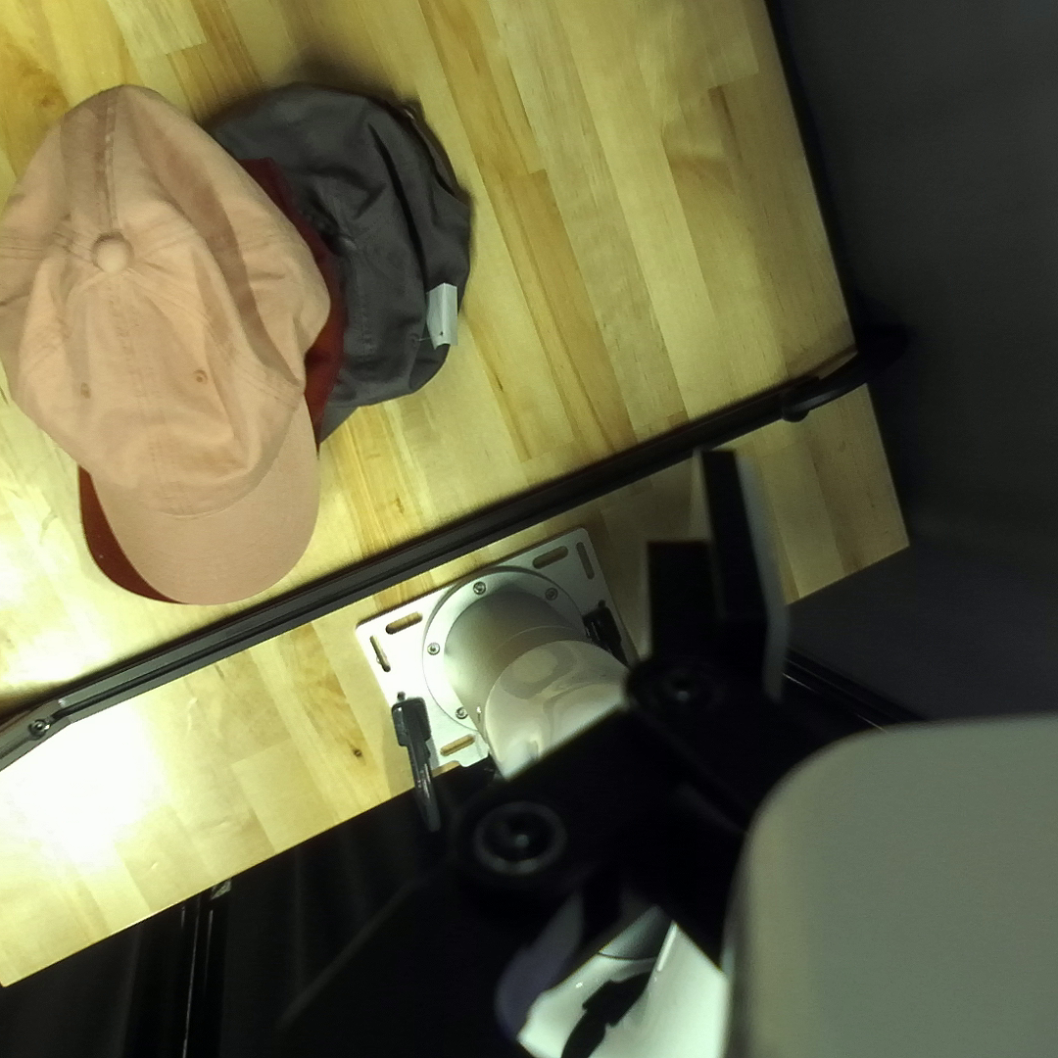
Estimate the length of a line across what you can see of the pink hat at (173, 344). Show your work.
Physical span: about 16.6 cm
Edges: (49, 433), (308, 250)
Span in pixels = sqrt((308 - 49)^2 + (433 - 250)^2) = 317 px
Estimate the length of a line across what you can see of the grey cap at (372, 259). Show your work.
Physical span: about 18.7 cm
Edges: (308, 84), (420, 386)
Span in pixels = sqrt((420 - 308)^2 + (386 - 84)^2) = 322 px
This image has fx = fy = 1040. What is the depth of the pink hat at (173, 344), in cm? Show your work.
Depth = focal length * physical span / span in pixels = 1040 * 16.6 / 317 = 54.5 cm
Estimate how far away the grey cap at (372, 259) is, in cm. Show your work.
Depth = focal length * physical span / span in pixels = 1040 * 18.7 / 322 = 60.4 cm
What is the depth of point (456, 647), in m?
0.692
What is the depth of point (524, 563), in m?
0.730
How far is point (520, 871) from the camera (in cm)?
9.0
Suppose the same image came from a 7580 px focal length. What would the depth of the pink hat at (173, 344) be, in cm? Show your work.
Depth = focal length * physical span / span in pixels = 7580 * 16.6 / 317 = 396.9 cm
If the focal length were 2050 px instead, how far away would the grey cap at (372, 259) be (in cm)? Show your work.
Depth = focal length * physical span / span in pixels = 2050 * 18.7 / 322 = 119.1 cm
